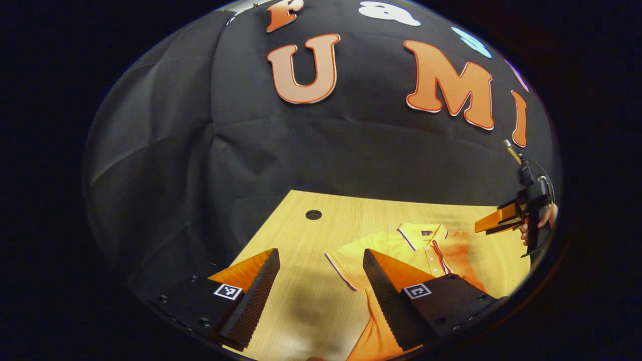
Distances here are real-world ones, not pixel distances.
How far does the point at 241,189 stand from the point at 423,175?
0.718 meters

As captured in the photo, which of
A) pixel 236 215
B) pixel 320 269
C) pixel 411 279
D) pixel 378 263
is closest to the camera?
pixel 411 279

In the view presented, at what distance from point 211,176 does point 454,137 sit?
94.1 centimetres

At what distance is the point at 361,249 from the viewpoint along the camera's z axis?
15.11 inches

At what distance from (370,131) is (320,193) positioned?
1.085 feet

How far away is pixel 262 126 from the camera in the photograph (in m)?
0.530

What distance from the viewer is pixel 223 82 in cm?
44.4

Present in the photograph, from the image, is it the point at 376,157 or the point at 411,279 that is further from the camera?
the point at 376,157

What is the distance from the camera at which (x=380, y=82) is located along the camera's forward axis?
36.9 centimetres

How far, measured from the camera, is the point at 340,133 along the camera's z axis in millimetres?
494

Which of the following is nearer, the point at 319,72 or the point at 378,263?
the point at 378,263

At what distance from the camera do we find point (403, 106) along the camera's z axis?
1.282 ft

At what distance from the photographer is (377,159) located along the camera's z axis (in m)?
0.509

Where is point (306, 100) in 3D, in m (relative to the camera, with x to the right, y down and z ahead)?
(-0.048, -0.306, 0.457)

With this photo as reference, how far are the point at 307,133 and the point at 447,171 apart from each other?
0.532 metres

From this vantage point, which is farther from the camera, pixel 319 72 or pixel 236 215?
pixel 236 215

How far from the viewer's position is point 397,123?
42.5 centimetres

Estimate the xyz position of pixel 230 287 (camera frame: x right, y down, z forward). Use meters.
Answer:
(-0.056, 0.073, 0.067)

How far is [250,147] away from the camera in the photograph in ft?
1.867

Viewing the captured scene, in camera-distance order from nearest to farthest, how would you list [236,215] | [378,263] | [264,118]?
[378,263], [264,118], [236,215]

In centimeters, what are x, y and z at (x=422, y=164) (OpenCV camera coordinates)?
(35.0, -7.3, 47.2)

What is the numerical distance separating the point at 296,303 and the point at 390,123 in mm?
597

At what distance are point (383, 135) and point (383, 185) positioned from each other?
0.210 m
